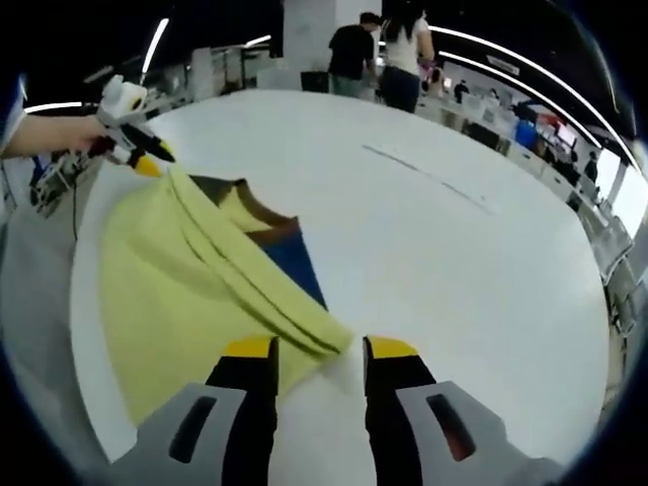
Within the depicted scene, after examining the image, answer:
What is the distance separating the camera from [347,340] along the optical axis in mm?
133

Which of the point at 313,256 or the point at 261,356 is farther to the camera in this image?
the point at 313,256

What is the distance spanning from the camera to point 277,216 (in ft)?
0.744

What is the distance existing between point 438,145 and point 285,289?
1.870 ft

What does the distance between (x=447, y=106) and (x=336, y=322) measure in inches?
93.82

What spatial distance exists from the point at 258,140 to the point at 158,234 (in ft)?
1.036

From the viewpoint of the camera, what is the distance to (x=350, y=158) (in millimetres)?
356

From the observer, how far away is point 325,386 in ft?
0.390

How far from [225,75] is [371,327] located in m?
6.041

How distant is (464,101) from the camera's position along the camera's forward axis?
138.3 cm

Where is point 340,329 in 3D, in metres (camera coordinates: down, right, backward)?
(0.058, 0.014, -0.138)

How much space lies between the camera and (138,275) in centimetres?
15.6

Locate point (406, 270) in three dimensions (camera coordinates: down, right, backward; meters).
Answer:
(0.025, 0.080, -0.188)

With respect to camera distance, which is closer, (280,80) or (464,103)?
(464,103)

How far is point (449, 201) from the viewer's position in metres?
0.276

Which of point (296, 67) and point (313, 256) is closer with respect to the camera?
point (313, 256)

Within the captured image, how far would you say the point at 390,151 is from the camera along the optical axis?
1.301ft

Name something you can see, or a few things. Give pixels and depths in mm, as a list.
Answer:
- template [294,258]: 184 mm
